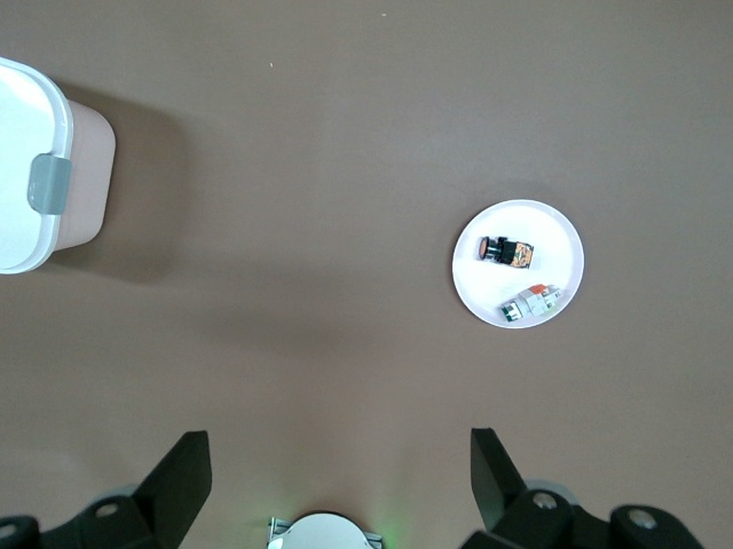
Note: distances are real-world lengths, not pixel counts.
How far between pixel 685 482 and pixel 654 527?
2.596 ft

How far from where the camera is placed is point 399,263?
0.65 metres

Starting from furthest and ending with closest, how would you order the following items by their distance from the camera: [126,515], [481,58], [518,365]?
[518,365]
[481,58]
[126,515]

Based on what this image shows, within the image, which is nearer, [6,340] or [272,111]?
[272,111]

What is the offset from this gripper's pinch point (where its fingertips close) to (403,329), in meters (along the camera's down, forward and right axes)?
(0.021, 0.501, 0.063)

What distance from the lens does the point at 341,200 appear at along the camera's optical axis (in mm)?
637

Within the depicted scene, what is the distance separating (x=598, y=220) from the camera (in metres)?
0.63

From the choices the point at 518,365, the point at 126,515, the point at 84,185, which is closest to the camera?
the point at 126,515

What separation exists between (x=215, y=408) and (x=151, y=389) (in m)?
0.11

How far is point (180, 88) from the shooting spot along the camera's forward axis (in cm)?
61.9

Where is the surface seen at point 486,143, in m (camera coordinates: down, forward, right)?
(-0.186, 0.619, 0.164)

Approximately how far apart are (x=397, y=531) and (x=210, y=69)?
0.77 m

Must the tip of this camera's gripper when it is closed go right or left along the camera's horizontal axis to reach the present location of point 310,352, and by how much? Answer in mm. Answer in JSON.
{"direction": "left", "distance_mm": 78}

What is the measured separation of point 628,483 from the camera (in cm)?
69.4

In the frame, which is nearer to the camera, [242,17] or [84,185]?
[84,185]

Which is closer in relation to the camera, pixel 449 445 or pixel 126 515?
pixel 126 515

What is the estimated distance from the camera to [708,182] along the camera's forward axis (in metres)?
0.62

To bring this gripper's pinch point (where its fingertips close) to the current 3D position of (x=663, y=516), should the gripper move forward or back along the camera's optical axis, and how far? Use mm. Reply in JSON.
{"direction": "back", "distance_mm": 70}

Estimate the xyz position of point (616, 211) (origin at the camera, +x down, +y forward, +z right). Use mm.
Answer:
(-93, 627, 353)

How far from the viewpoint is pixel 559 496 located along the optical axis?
0.343ft

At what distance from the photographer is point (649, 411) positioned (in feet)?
2.21

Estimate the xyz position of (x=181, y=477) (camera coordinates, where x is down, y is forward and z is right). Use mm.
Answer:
(58, 126, -54)

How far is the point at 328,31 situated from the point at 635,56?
1.370ft

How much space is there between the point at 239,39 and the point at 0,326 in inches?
22.58

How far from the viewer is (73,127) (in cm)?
49.6

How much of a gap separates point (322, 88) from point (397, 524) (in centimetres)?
68.5

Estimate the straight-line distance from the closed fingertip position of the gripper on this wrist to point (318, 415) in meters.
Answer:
0.56
